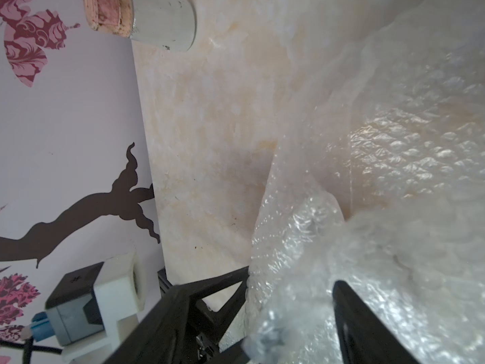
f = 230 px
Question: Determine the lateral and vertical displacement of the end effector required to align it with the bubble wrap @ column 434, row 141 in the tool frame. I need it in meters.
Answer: 0.115 to the right, 0.035 up

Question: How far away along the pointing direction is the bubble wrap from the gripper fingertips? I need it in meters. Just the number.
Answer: 0.080

